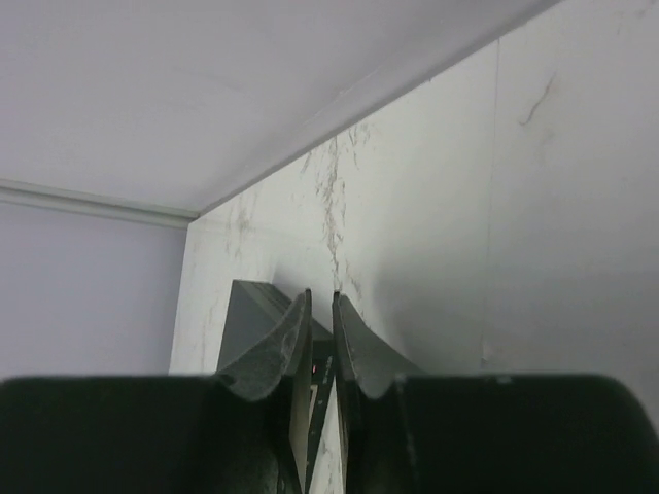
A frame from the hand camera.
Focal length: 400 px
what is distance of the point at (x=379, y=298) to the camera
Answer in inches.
about 6.1 in

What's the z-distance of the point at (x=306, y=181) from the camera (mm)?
about 235 mm

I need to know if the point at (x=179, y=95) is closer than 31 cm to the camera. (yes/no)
yes

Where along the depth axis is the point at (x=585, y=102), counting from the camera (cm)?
about 9.3 cm

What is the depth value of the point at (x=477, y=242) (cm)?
about 11.6 cm

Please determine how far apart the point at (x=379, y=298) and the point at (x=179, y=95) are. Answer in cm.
about 16.0 cm

